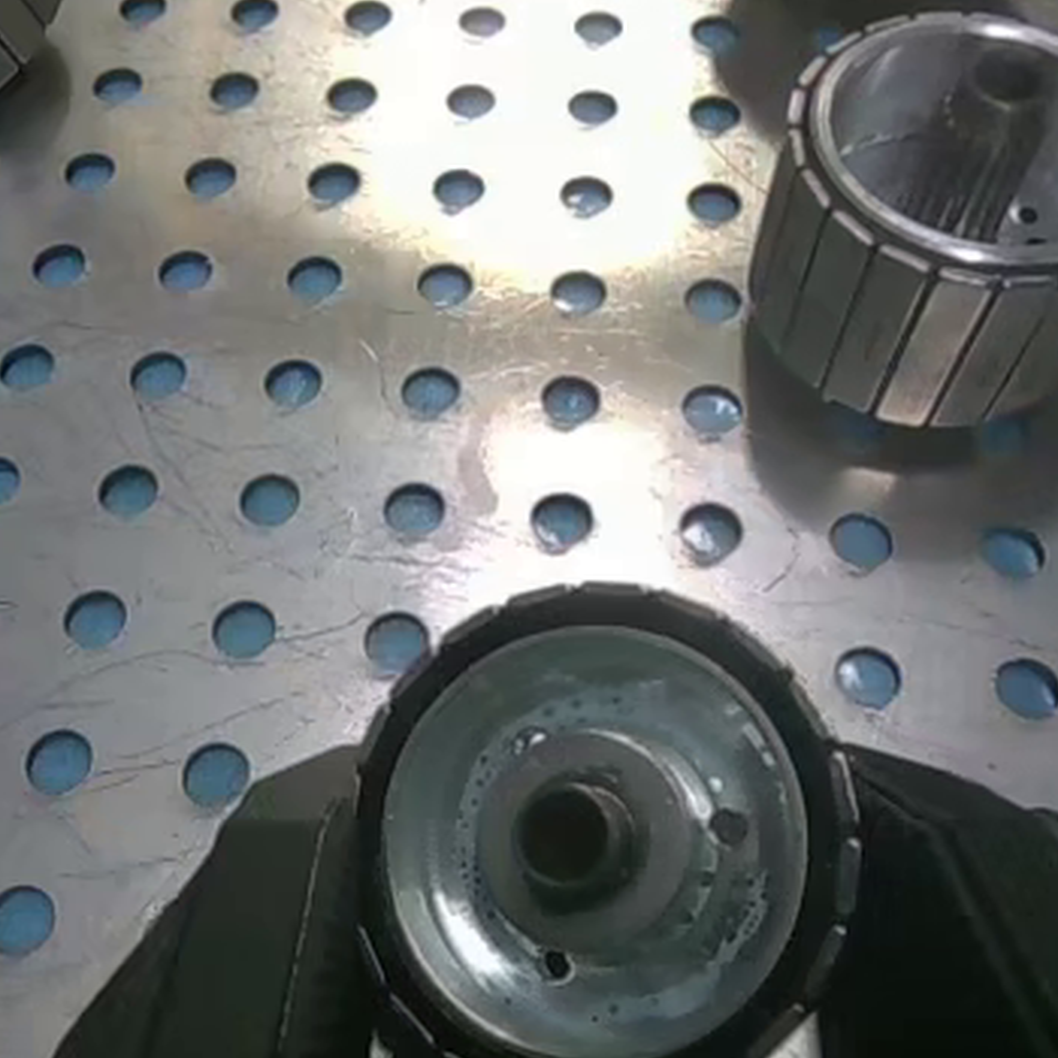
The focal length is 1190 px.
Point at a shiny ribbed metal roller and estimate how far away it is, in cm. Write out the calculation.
Location: (974, 173)
Endpoints: (912, 424), (1015, 23)
Span in pixels = √((1015 - 912)² + (424 - 23)²) = 414 px
True span ≈ 3.9 cm
Depth = focal length · true span / span in pixels = 1190 · 3.9 / 414 = 11.2 cm
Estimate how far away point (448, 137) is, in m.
0.143
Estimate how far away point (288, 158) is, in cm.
14.2
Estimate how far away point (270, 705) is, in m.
0.110
